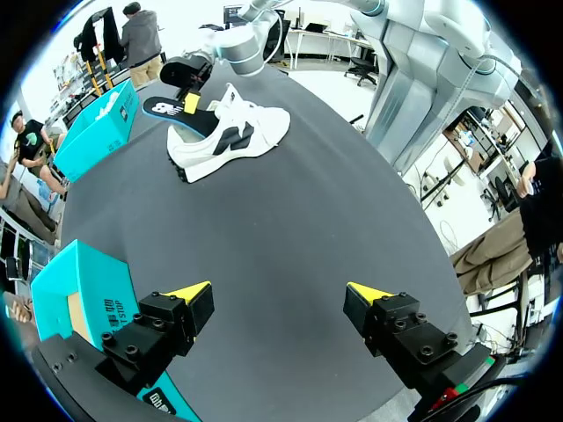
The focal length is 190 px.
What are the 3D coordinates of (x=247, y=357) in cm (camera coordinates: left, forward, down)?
(5.1, 22.4, 22.1)

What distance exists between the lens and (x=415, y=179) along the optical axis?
1427 mm

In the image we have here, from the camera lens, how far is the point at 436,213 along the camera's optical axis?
1.29 m

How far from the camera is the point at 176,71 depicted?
0.26 metres

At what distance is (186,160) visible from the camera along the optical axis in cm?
32.0

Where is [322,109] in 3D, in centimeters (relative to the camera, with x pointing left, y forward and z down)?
(-13.3, 50.7, -33.4)

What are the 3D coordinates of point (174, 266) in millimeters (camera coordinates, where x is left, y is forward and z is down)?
(184, 278, 90)

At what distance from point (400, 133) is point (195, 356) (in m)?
0.94

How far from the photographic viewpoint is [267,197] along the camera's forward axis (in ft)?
1.15

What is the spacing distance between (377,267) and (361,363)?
0.18 m

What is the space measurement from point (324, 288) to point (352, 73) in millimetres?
3750

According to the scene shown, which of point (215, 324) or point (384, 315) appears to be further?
point (215, 324)

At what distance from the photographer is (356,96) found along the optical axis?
2.09 metres

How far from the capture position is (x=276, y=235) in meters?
0.32

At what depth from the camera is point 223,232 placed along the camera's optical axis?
0.31 m

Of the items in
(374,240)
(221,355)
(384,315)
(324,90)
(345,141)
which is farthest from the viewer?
(324,90)

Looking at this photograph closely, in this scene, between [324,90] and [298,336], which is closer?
[298,336]

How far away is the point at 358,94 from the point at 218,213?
2.83 metres

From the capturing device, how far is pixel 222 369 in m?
0.21

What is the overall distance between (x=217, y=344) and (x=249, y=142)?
1.250 ft

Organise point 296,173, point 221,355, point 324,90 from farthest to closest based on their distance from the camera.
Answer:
point 324,90 > point 296,173 > point 221,355

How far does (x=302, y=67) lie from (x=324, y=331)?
11.622ft

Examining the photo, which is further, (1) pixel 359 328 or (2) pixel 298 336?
(2) pixel 298 336
